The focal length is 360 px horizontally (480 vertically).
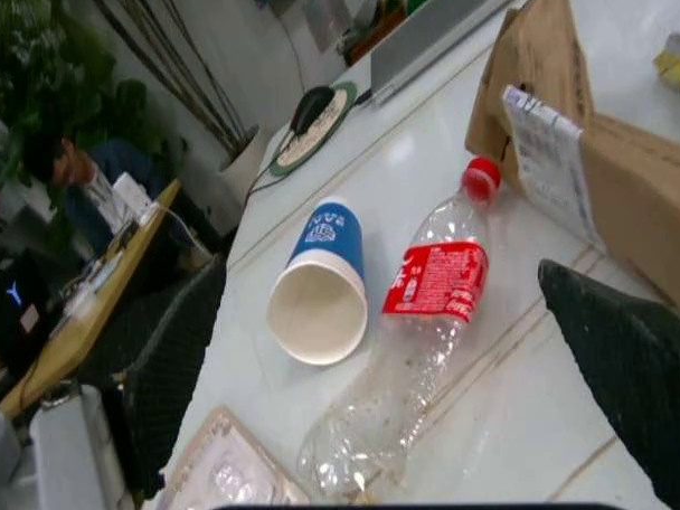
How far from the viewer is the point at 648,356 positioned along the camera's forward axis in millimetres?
75

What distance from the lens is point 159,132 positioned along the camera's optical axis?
2616 mm

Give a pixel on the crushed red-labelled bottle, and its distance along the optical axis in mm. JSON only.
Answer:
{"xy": [419, 339], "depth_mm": 246}

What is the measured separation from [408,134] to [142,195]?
138.3cm

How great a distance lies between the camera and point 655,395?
0.073 meters

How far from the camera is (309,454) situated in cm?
28.8

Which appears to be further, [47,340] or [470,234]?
[47,340]

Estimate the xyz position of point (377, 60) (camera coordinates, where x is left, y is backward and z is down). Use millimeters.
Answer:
(-71, -671, -271)

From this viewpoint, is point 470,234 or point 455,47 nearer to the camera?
point 470,234

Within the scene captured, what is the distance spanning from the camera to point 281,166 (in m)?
0.727

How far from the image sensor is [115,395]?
7.0 centimetres

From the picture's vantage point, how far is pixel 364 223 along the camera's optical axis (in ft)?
1.413

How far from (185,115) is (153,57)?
46.3 centimetres

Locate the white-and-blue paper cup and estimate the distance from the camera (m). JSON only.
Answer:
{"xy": [323, 286], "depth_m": 0.328}

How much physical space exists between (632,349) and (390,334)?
20.7 centimetres

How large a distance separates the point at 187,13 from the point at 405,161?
7.927 ft

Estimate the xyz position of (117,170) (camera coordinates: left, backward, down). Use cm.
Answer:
(121.9, -199.1, -34.9)

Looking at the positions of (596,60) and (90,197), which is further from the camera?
(90,197)

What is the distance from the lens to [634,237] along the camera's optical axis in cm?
17.1
